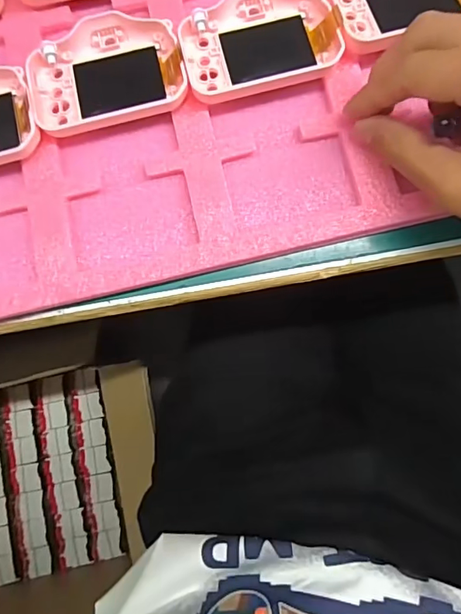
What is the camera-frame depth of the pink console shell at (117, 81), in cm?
25.4
